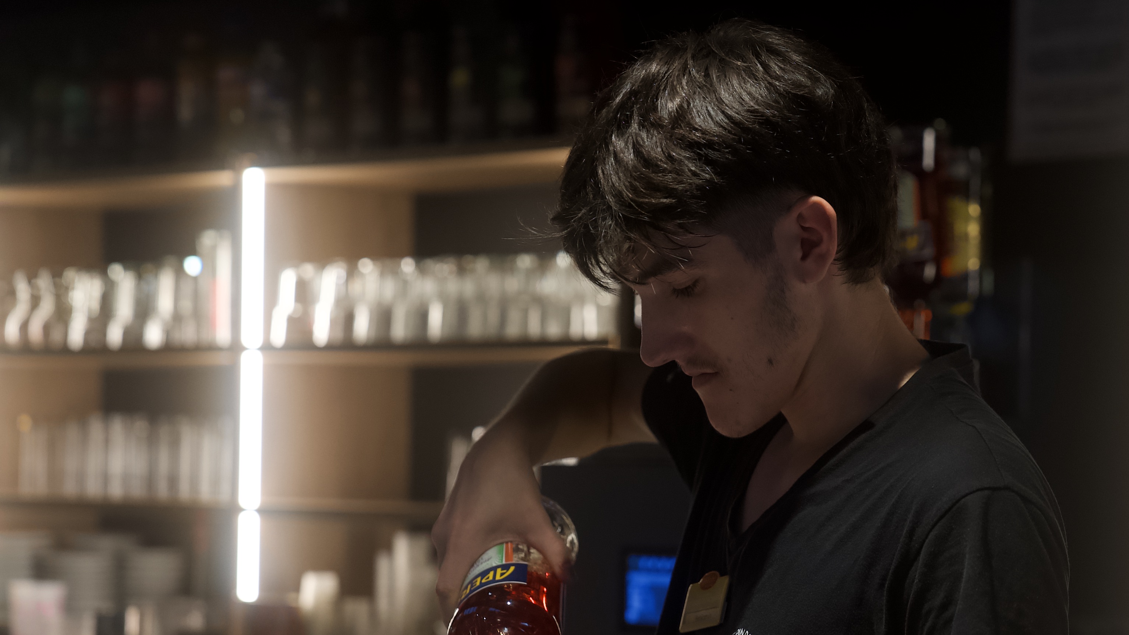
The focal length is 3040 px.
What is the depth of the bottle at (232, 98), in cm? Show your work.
Opposite edges: (227, 47), (234, 160)
Actual size ≈ 19.1 cm
Size in pixels = √((234 − 227)² + (160 − 47)²) = 113 px
Distance = focal length × actual size / size in pixels = 3040 × 19.1 / 113 = 513.8 cm
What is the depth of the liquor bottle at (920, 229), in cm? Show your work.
Opposite edges: (921, 127), (917, 337)
Actual size ≈ 28.4 cm
Size in pixels = √((921 − 917)² + (337 − 127)²) = 210 px
Distance = focal length × actual size / size in pixels = 3040 × 28.4 / 210 = 411.1 cm
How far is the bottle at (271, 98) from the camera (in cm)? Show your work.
Opposite edges: (268, 41), (273, 154)
Actual size ≈ 18.9 cm
Size in pixels = √((273 − 268)² + (154 − 41)²) = 113 px
Distance = focal length × actual size / size in pixels = 3040 × 18.9 / 113 = 508.5 cm
